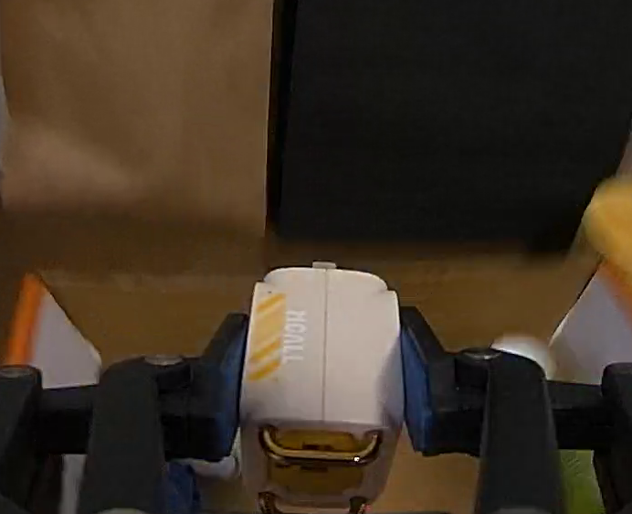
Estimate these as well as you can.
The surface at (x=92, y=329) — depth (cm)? Estimated at 36 centimetres.
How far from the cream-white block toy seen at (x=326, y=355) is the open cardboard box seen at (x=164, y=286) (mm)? Best guess: 243 millimetres.
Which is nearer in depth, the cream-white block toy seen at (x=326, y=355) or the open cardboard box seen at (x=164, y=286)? Pretty sure it's the cream-white block toy.
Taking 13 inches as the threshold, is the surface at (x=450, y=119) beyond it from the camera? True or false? True
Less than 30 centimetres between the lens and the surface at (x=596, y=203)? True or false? False
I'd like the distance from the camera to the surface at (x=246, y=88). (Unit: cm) Looks like 45 centimetres.
